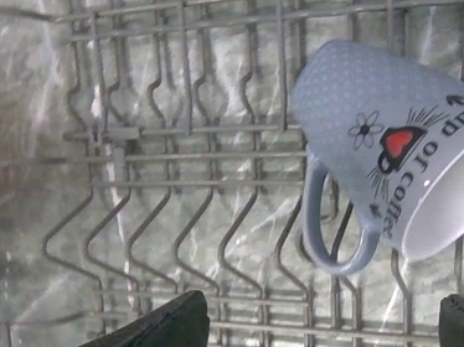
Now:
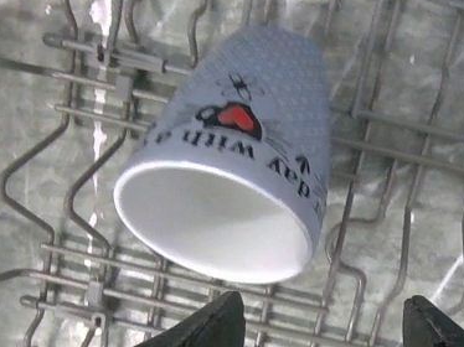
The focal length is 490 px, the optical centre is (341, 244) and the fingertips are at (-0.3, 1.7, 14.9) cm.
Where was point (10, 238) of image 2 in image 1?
[78, 293]
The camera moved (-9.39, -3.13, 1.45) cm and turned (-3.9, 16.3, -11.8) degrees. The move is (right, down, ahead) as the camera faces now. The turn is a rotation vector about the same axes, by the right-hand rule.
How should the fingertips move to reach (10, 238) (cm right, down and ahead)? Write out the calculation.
Match in image 1: (78, 293)
Lens distortion: small
With the camera's turn undone = (78, 293) rotated by (3.9, -16.3, 11.8) degrees = (-142, 183)
Disparity in x = -142 - 10 = -152 px
Pixels from centre = -142 - 341 = -483 px
Depth = (focal length * move right - pixels from centre * move ahead) / disparity = (490 * (-9.39) - (-483) * 1.45) / (-152) = (-4601.1 - (-700.35)) / (-152) = -3900.75 / (-152) = 25.7 cm
Right of the camera: about -17.6 cm
Down from the camera: about -0.3 cm
From the fingertips = (right, down, depth) - fingertips = (-17.6, -0.3, 25.7) - (-0.3, 1.7, 14.9) = (-17.3, -2.0, 10.8) cm
Between the fingers? no
